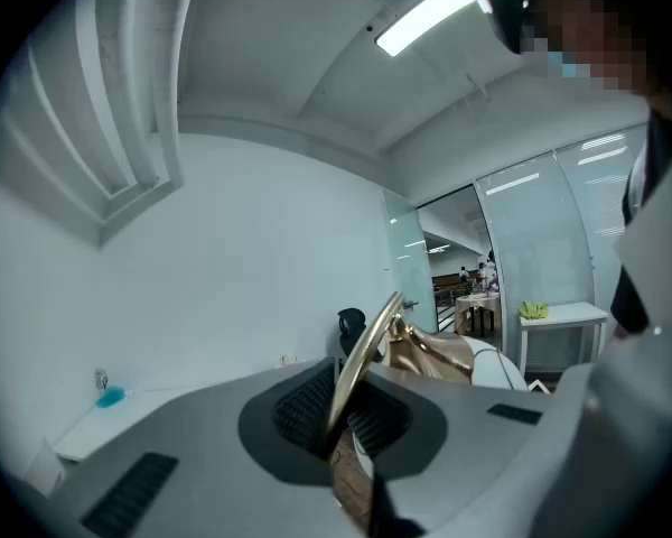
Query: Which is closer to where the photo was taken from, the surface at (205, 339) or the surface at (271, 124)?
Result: The surface at (205, 339).
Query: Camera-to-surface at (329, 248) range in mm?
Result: 1365 mm.
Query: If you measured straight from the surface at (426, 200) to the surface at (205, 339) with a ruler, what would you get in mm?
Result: 2799 mm.
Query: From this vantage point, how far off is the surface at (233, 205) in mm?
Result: 981 mm.
